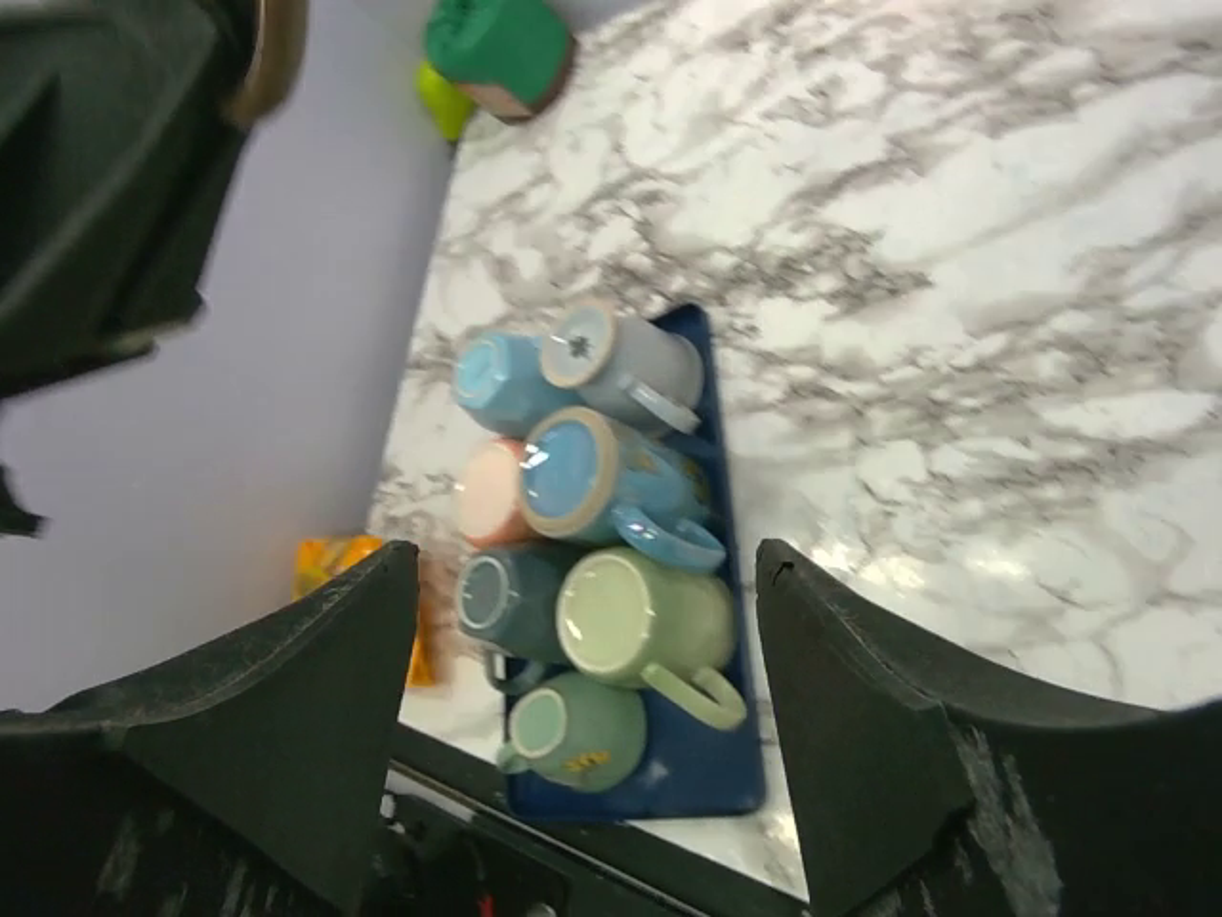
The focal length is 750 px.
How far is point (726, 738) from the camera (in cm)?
47.5
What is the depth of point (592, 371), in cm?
50.0
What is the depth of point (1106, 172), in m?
0.422
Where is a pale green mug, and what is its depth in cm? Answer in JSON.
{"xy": [642, 621], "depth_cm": 43.4}
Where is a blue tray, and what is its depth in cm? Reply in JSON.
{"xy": [697, 772], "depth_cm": 48.2}
